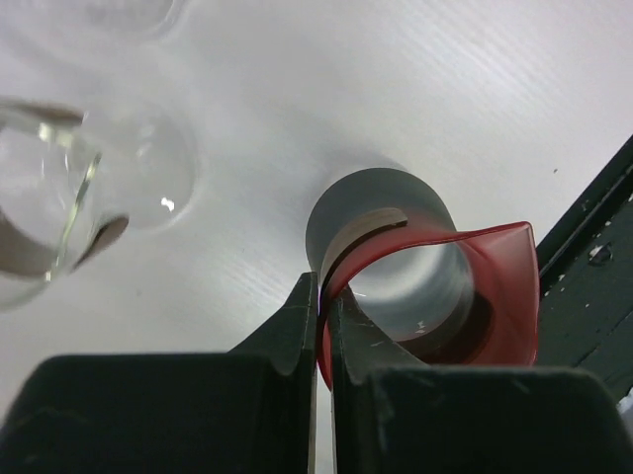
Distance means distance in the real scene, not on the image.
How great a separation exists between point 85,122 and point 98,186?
0.040 metres

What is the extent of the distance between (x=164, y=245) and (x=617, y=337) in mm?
340

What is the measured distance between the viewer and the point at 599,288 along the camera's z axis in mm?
281

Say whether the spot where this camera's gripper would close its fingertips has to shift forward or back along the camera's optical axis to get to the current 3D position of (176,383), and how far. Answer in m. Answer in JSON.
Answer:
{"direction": "back", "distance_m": 0.117}

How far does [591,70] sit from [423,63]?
0.351 feet

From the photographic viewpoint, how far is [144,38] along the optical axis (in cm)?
22.5

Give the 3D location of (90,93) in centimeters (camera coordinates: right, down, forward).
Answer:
(-14.1, -8.8, 23.3)

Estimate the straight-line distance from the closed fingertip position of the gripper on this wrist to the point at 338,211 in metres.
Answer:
0.107

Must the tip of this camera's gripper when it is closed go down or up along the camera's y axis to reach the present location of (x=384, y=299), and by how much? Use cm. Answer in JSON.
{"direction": "down", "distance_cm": 2.1}

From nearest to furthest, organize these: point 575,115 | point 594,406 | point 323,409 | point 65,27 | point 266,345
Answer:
point 594,406, point 266,345, point 65,27, point 575,115, point 323,409

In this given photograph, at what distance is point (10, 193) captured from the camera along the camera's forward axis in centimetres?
24.9

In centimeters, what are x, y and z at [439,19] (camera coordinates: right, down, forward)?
(7.0, -13.0, 22.7)

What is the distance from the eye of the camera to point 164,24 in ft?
0.732

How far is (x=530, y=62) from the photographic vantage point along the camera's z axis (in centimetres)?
23.6

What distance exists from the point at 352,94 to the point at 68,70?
0.561ft

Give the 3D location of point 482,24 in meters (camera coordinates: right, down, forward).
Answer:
(0.096, -0.128, 0.228)

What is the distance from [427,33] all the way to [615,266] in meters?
0.212

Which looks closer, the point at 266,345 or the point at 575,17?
the point at 266,345

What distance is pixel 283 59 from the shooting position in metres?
0.231

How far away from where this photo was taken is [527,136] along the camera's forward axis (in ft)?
0.819

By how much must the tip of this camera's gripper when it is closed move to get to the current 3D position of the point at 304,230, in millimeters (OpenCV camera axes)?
(-13, -24, 113)

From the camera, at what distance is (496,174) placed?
10.09 inches

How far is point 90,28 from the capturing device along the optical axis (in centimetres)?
22.2

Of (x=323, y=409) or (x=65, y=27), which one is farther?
(x=323, y=409)

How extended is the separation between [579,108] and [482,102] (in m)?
0.064

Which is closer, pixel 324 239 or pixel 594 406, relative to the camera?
pixel 594 406

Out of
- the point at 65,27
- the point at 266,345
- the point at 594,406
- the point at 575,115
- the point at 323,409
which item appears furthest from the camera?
the point at 323,409
